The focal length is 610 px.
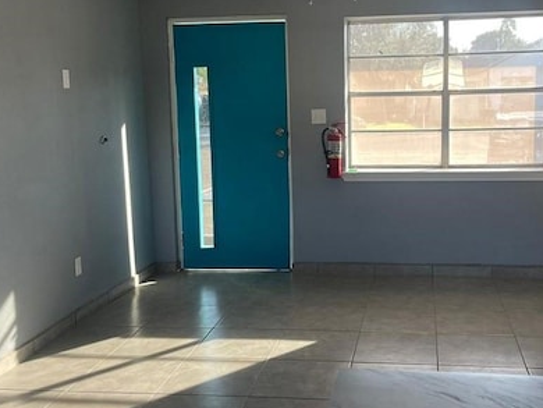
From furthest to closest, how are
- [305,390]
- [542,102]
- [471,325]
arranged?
[542,102], [471,325], [305,390]

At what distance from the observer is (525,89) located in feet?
14.5

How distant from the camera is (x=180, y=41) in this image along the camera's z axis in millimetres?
4921

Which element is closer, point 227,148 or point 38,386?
point 38,386

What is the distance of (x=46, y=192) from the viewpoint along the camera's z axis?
377cm

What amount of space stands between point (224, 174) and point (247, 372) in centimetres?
209

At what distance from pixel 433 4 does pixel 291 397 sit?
302cm

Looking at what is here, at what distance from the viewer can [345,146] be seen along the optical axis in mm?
4791

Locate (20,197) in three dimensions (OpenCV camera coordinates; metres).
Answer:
(-1.37, -0.04, 3.54)

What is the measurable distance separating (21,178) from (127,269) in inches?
56.2

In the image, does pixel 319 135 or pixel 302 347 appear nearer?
pixel 302 347

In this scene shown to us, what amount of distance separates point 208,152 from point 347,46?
141 centimetres

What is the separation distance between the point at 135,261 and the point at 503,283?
111 inches

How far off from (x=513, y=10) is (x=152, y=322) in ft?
11.0

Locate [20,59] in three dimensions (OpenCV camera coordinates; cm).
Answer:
(-138, -80, 350)

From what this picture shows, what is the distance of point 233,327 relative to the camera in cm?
392

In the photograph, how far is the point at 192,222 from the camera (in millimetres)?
5148

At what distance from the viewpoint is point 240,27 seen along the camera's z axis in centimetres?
479

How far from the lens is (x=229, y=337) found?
3761mm

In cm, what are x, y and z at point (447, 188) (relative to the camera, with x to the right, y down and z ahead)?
(136, -12, 461)

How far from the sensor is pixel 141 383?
322 centimetres

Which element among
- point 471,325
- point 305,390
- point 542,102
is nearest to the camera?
point 305,390

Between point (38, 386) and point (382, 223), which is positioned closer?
point (38, 386)
